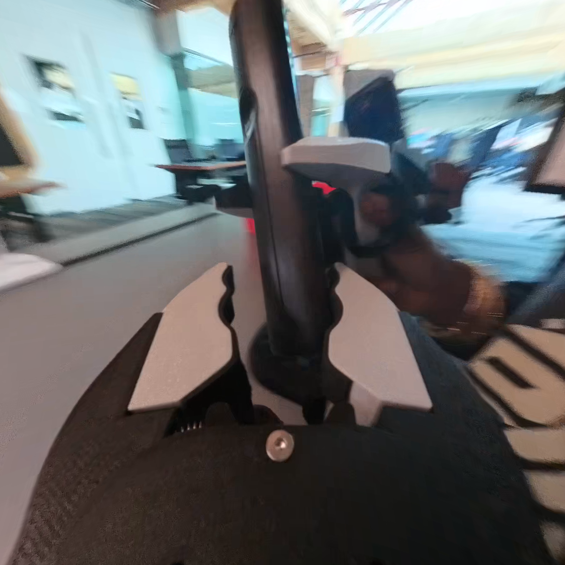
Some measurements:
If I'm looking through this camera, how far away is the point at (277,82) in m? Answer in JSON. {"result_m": 0.10}
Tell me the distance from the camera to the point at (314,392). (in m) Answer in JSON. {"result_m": 0.19}
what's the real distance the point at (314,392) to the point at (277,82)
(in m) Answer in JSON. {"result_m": 0.20}
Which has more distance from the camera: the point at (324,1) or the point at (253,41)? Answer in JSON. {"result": "point at (324,1)"}
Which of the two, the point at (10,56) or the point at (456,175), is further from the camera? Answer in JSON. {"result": "point at (10,56)"}
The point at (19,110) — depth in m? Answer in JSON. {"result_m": 3.13}
